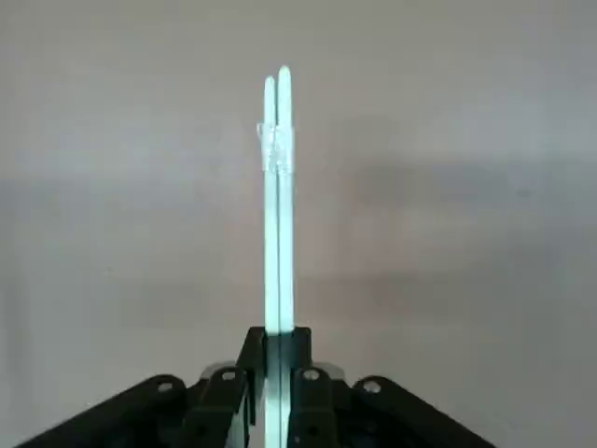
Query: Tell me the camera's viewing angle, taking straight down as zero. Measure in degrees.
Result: Approximately 8 deg.
